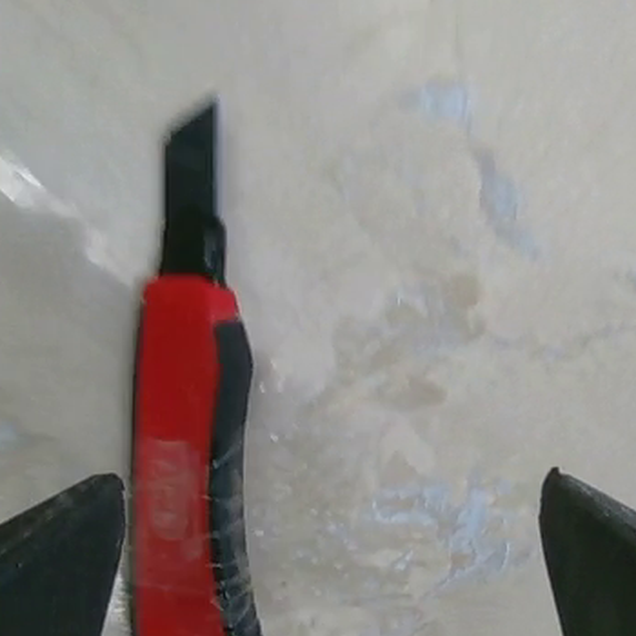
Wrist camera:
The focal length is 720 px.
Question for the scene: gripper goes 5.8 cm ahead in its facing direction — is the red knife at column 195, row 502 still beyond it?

no

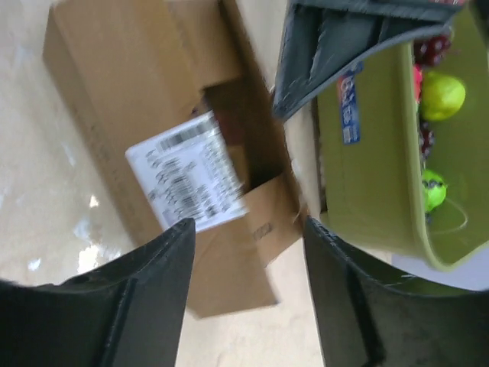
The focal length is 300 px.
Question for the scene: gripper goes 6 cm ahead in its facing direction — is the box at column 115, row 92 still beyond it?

yes

